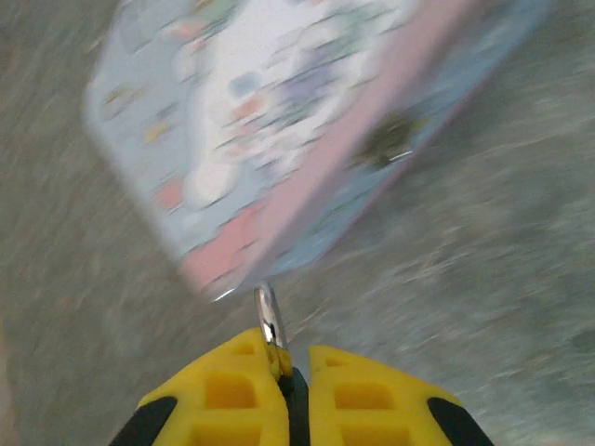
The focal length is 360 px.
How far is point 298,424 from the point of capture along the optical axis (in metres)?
0.066

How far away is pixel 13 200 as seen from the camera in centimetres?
41.0

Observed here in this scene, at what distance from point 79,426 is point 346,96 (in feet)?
1.384

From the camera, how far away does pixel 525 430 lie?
152 mm

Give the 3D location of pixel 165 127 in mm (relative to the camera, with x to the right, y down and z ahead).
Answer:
(-56, -38, 149)

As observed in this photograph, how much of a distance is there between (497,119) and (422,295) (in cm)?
8.4

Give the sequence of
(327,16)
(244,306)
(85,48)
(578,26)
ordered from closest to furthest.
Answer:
(327,16) → (578,26) → (244,306) → (85,48)

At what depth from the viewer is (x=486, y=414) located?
0.525ft

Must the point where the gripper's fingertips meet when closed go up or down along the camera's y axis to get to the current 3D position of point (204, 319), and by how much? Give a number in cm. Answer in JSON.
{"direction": "down", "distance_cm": 3.4}

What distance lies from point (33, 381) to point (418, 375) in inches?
17.46

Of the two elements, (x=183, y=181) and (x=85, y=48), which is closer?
(x=183, y=181)

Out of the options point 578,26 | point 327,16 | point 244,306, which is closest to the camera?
point 327,16

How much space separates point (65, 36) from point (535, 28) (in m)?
0.373

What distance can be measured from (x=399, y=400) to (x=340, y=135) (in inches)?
2.87

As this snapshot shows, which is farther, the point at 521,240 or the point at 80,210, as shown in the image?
the point at 80,210

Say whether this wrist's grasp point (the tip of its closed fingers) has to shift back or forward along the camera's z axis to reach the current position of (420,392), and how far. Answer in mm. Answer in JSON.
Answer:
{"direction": "back", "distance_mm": 28}

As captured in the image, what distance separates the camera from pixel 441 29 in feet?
0.300

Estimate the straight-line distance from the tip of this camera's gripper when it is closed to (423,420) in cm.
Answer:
4.1

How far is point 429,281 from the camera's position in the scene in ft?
0.558

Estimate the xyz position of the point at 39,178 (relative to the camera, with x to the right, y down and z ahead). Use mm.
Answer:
(-271, -43, 373)

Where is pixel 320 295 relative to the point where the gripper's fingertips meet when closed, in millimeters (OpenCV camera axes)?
(10, 6, 109)

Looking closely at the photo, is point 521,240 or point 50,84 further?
point 50,84

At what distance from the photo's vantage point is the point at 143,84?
0.155m

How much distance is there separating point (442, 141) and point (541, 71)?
0.146 ft

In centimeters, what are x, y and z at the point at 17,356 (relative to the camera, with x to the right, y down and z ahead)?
(-34.0, 16.3, 43.1)

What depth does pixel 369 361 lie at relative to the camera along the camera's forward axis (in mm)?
77

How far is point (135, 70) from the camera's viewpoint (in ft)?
0.516
